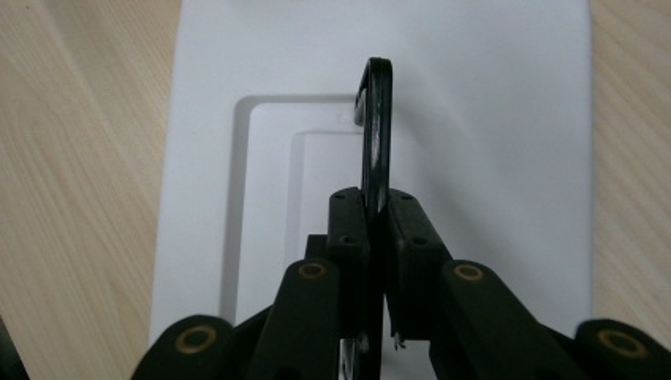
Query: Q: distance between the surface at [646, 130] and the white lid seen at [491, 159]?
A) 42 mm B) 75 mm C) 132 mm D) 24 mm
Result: B)
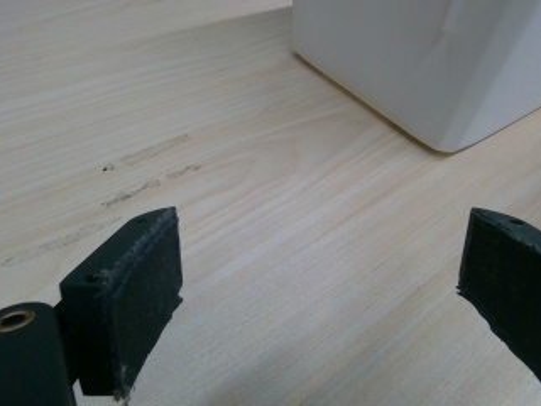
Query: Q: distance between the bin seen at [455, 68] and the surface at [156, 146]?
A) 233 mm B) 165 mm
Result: B)
